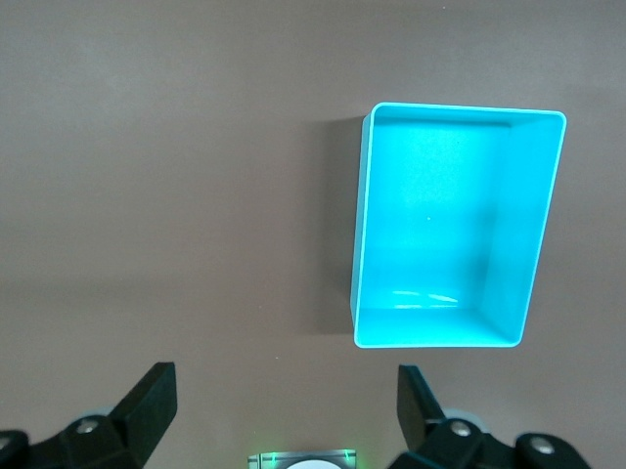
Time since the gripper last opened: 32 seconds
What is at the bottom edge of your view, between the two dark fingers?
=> A partly visible object with a pale round part and greenish edges is between the fingers.
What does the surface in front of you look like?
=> It is a plain, smooth, grey-brown surface.
The bin at (360, 234) — depth (centimetres)? Format: JSON
=> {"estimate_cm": 51.1}
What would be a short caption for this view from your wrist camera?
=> Empty blue bin near gripper
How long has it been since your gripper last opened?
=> It has been 32 seconds since the gripper last opened.
